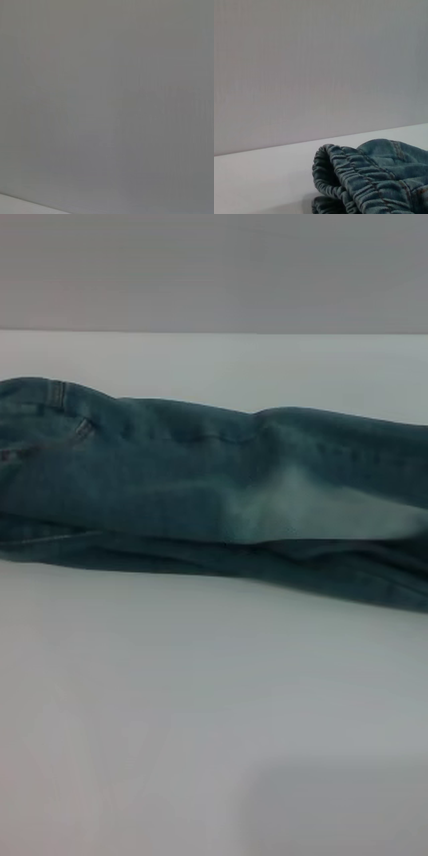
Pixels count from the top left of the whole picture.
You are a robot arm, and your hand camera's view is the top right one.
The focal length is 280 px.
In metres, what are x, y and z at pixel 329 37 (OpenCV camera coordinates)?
(0.013, -0.107, 0.434)

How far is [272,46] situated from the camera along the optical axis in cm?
40.9

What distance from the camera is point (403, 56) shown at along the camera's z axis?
0.495 metres

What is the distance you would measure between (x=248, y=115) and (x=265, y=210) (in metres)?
0.163

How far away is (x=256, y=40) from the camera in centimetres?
39.9

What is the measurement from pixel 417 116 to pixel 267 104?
0.967 ft

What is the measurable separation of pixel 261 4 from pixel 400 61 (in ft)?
0.827

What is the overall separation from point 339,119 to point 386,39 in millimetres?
155

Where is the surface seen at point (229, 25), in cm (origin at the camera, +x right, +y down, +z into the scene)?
(-12.3, -10.9, 38.0)

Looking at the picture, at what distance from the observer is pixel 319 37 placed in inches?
16.88

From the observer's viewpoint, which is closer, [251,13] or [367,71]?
[251,13]

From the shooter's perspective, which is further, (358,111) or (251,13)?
(358,111)

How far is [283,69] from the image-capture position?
428 mm

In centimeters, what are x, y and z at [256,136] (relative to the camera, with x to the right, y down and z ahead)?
(-10.4, 4.8, 45.3)

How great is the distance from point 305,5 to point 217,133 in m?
0.231

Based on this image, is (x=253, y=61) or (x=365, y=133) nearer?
(x=253, y=61)

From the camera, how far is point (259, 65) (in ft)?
1.355

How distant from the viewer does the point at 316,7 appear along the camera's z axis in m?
0.412

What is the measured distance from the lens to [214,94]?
1.335 feet

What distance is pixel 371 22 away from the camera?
44.9cm

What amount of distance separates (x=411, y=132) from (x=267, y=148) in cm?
26.1
